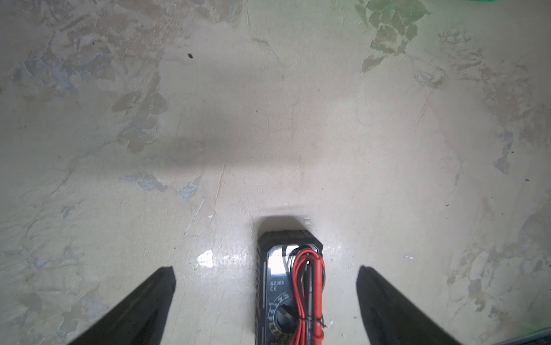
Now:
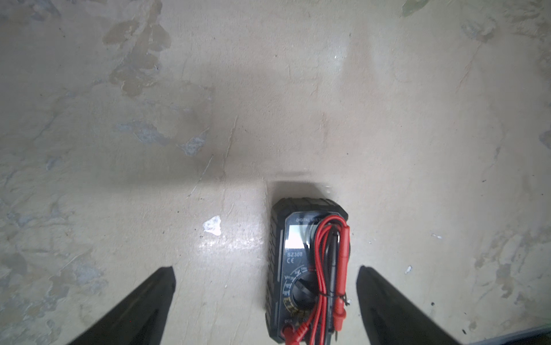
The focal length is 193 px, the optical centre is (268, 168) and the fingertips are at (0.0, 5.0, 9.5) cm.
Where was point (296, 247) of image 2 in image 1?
[278, 276]
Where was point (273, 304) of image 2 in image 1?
[260, 328]
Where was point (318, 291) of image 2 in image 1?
[298, 315]
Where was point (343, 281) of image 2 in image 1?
[320, 306]
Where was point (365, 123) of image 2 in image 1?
[336, 162]
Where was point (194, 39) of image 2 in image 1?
[187, 102]
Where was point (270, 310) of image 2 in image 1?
[257, 334]
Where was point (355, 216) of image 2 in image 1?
[332, 243]
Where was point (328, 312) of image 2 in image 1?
[307, 335]
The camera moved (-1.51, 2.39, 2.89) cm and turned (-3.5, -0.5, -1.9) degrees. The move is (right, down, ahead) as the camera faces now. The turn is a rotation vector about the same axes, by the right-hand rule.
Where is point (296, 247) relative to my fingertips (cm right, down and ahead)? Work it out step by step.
In image 1: (278, 276)
Lens distortion: small
Corrected for the turn = (278, 276) rotated by (3.5, 0.5, 1.9) degrees = (276, 261)
Parallax in x = 276 - 296 = -20 px
Pixels from centre = 276 - 268 = 8 px
Depth = (focal length · move right - pixels from centre · move ahead) / parallax = (193 · (-1.51) - 8 · 2.89) / (-20) = (-291.43 - 23.12) / (-20) = -314.55 / (-20) = 15.7 cm
Right of the camera ≈ 2.3 cm
Down from the camera ≈ 6.1 cm
From the fingertips = (right, down, depth) - fingertips = (2.3, 6.1, 15.7) - (0.0, 5.0, 9.5) = (2.3, 1.1, 6.2) cm
Would closing now pinch that exact spot? no
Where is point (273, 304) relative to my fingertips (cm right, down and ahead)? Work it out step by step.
In image 1: (260, 328)
Lens distortion: small
Corrected for the turn = (260, 328) rotated by (3.5, 0.5, 1.9) degrees = (257, 309)
Parallax in x = 257 - 273 = -16 px
Pixels from centre = 257 - 268 = -11 px
Depth = (focal length · move right - pixels from centre · move ahead) / parallax = (193 · (-1.51) - (-11) · 2.89) / (-16) = (-291.43 - (-31.79)) / (-16) = -259.64 / (-16) = 16.2 cm
Right of the camera ≈ 0.5 cm
Down from the camera ≈ 10.7 cm
From the fingertips = (right, down, depth) - fingertips = (0.5, 10.7, 16.2) - (0.0, 5.0, 9.5) = (0.5, 5.7, 6.7) cm
Would closing now pinch that exact spot? no
